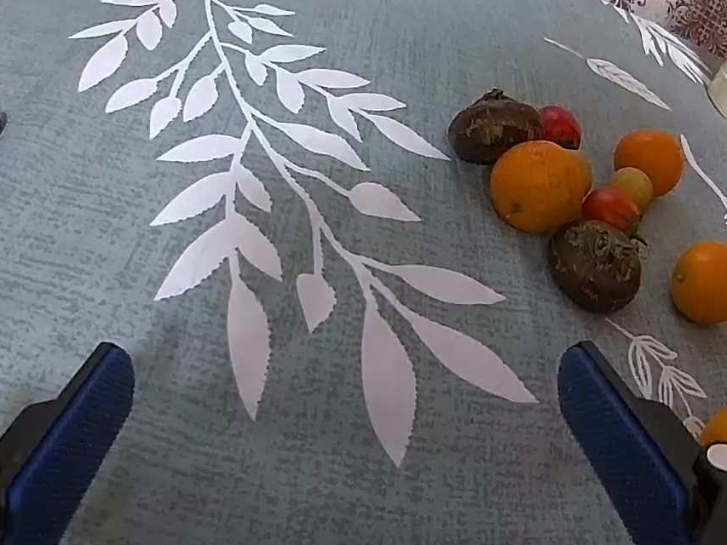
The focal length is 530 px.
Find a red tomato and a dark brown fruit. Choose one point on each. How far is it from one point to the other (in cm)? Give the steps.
Red tomato: pixel (608, 206), depth ≈ 21.0 cm
Dark brown fruit: pixel (485, 129), depth ≈ 21.7 cm
Gap in the image plane ≈ 6.5 cm
Depth gap = 21.7 - 21.0 = 0.7 cm
Total distance = sqrt(gap in the image plane^2 + depth gap^2) = sqrt(6.5^2 + 0.7^2) = 6.5 cm
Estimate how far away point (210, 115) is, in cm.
23.0
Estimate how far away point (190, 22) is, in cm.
28.6
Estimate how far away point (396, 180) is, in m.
0.22
